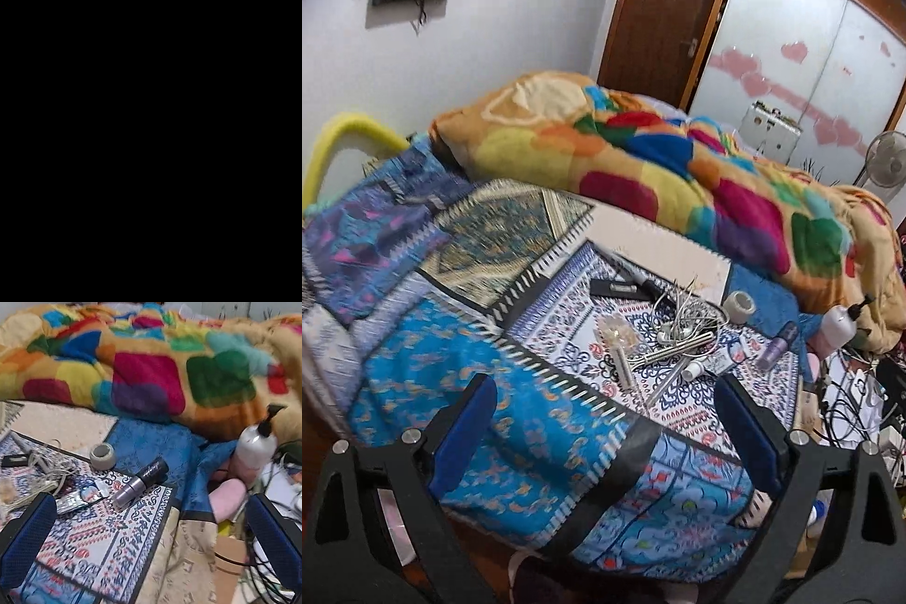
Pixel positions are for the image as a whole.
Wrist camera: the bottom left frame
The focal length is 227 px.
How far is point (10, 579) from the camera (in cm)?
6.1
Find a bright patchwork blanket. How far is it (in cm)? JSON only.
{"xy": [157, 374], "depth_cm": 45.2}
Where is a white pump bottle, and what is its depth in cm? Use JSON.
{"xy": [256, 443], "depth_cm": 35.8}
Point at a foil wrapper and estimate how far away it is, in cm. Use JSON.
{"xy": [83, 500], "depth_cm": 28.8}
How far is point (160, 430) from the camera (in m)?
0.40
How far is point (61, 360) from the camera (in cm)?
51.7
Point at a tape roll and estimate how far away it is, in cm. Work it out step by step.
Position in the image: (102, 455)
Edges: (99, 444), (106, 470)
Apparent span = √((106 − 99)² + (470 − 444)²) = 27 px
Real span ≈ 4.1 cm
Distance from the camera = focal length × real span ÷ apparent span = 227 × 4.1 ÷ 27 = 34.5 cm
